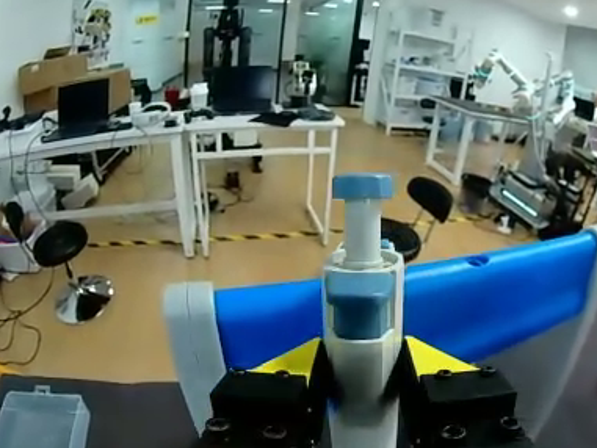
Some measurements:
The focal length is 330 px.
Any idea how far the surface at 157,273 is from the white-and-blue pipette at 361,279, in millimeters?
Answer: 1838
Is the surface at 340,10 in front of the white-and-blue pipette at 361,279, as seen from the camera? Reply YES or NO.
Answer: NO.
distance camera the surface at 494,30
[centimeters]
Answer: 385.3
